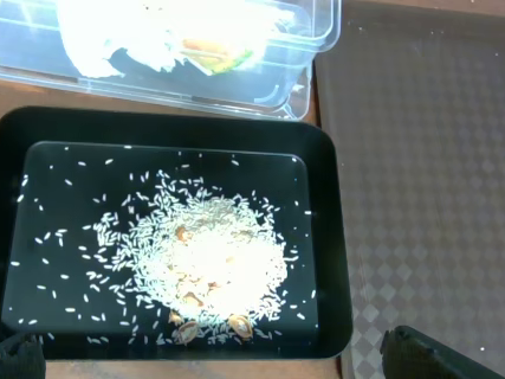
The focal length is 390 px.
how much to nudge the hand left or right for the black tray at <47, 137>
(Unit: centimetres) 13.8 cm to the left.
Project the fingertip-to-black tray at <47, 137> vector onto the approach axis: how long is it in centimetres? 25.1 cm.
